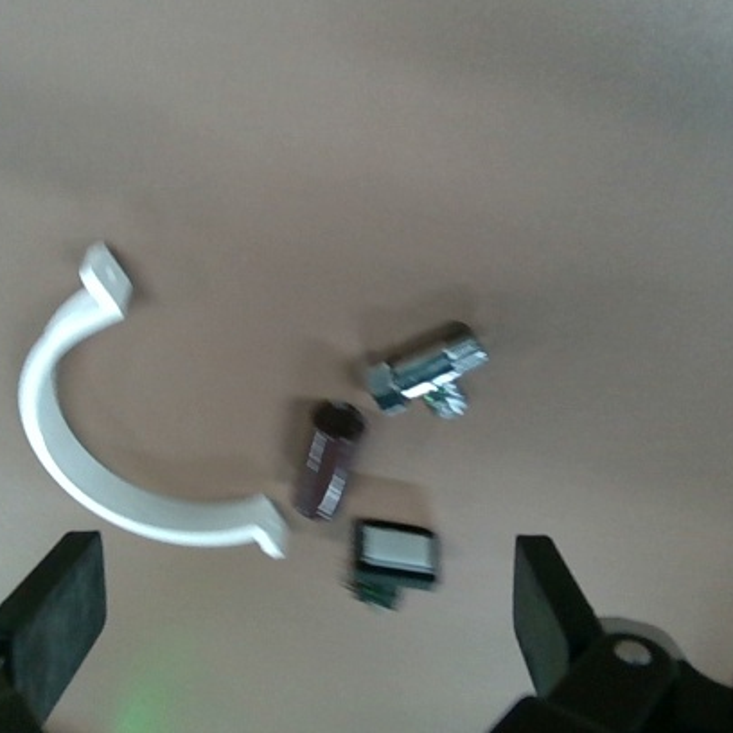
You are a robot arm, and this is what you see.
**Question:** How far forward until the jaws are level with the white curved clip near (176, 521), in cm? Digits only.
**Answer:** 22.6

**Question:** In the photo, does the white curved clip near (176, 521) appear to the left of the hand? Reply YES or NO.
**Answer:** YES

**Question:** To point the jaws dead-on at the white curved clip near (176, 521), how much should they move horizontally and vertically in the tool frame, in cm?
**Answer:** 9.0 left, 7.9 down

